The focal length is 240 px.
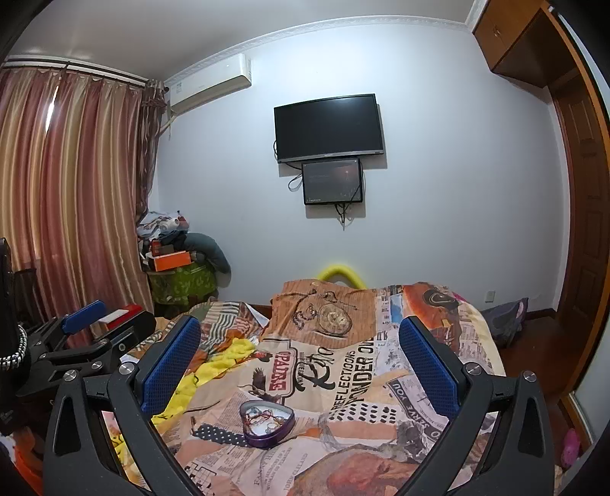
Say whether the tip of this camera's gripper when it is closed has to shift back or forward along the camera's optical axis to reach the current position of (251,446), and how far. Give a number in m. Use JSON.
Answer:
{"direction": "forward", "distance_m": 0.168}

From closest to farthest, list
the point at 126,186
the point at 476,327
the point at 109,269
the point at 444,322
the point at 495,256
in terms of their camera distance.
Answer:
1. the point at 476,327
2. the point at 444,322
3. the point at 495,256
4. the point at 109,269
5. the point at 126,186

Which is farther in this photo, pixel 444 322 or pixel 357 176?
pixel 357 176

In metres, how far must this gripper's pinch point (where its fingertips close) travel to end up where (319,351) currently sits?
0.632

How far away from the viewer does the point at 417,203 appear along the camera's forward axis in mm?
1420

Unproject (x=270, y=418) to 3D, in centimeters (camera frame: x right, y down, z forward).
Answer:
(-4.8, 30.4, 35.2)

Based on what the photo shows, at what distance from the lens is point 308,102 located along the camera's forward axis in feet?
4.693

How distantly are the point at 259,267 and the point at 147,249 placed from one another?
0.964m

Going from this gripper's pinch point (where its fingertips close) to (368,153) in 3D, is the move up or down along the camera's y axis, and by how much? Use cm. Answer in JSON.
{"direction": "up", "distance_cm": 68.4}

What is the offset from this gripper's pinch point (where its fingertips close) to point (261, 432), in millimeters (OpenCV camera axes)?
(-62, 271, 184)

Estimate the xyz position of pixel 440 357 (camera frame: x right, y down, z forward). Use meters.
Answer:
(0.063, 0.046, 0.083)

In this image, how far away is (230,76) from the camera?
4.805 ft

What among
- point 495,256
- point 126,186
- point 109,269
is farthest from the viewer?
point 126,186

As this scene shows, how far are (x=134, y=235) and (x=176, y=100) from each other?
1.301 meters

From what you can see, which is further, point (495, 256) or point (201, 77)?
point (201, 77)

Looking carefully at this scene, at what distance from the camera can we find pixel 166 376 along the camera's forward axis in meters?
0.080

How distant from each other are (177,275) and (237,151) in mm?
1070

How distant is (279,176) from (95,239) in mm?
1553

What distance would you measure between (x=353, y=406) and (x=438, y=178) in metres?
1.523

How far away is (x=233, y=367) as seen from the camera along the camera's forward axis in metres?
0.527

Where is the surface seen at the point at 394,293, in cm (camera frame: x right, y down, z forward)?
(43.1, 18.1, 97.0)

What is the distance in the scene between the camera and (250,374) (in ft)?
1.599

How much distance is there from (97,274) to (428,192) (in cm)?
249.5

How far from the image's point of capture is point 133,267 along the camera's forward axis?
5.218 ft

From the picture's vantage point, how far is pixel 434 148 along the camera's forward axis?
1299 millimetres

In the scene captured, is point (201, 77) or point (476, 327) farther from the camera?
point (201, 77)

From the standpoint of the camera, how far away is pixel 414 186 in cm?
140.4
